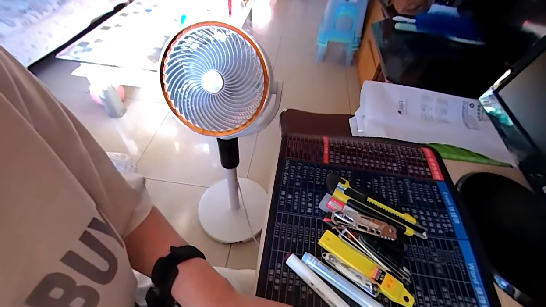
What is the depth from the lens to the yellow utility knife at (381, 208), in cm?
37.7
